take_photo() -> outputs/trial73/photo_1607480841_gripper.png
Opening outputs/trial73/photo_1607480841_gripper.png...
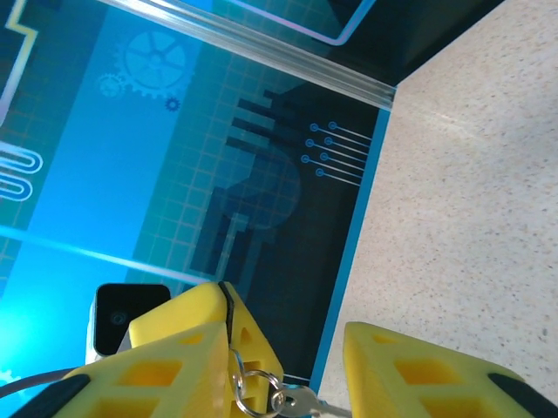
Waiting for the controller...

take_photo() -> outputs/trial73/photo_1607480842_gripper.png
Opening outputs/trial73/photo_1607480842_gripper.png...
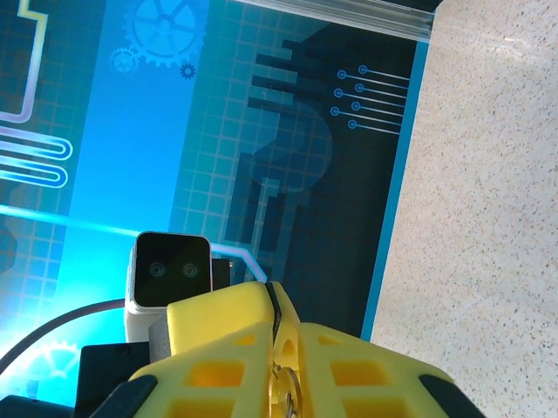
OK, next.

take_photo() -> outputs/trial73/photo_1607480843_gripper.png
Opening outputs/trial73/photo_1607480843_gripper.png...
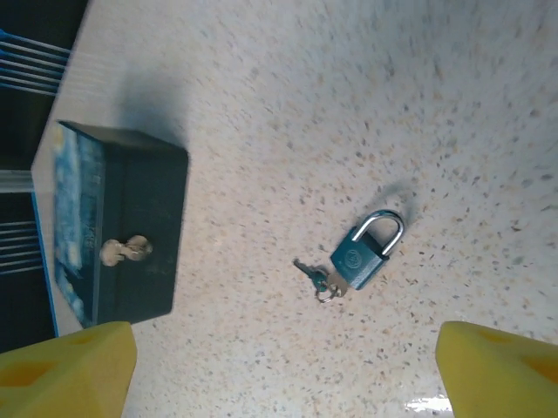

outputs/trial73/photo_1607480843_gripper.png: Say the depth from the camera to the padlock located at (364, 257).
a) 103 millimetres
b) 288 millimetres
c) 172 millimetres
c)
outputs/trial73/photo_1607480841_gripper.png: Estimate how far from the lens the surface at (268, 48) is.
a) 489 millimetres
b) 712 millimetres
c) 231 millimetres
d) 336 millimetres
b)
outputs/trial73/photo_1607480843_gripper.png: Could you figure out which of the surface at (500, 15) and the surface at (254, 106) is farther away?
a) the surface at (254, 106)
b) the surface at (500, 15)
a)
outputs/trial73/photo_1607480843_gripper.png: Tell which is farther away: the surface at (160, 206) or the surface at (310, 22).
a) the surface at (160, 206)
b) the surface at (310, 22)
a)
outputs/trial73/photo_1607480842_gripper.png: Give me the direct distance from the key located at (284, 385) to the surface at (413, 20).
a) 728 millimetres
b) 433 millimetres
a)
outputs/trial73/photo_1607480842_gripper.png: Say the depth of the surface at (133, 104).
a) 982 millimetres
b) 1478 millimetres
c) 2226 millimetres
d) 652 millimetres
d)
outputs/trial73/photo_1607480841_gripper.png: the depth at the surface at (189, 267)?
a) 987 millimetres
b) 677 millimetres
b)
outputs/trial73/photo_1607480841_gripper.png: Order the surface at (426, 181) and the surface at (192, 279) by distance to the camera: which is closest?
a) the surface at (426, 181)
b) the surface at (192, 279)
a)
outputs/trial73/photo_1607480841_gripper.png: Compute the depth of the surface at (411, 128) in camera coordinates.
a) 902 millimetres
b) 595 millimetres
b)
